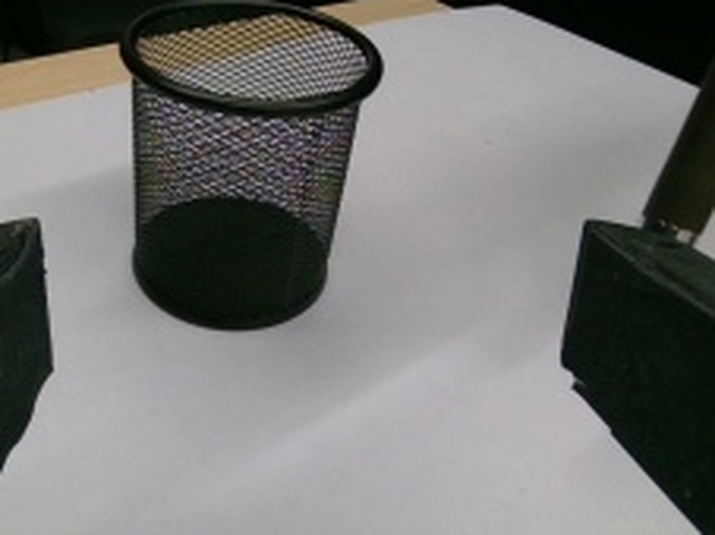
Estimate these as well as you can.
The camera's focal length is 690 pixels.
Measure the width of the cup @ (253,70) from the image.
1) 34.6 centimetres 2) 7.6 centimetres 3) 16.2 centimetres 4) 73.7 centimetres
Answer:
2
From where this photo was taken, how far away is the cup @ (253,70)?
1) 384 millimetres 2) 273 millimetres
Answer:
2
